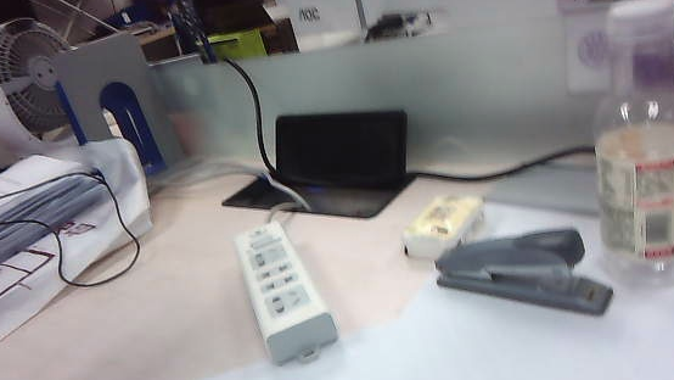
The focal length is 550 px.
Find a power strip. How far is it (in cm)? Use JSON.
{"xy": [296, 322], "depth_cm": 42.8}
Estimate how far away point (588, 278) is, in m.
0.422
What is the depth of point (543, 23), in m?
0.557
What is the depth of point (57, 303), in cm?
63.8
